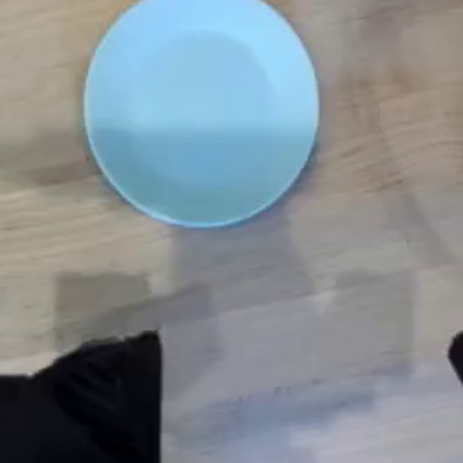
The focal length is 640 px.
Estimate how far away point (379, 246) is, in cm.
33.6
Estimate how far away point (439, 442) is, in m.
0.353
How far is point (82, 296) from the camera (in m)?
0.330
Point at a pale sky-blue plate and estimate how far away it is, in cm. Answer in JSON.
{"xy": [198, 89], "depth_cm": 31.5}
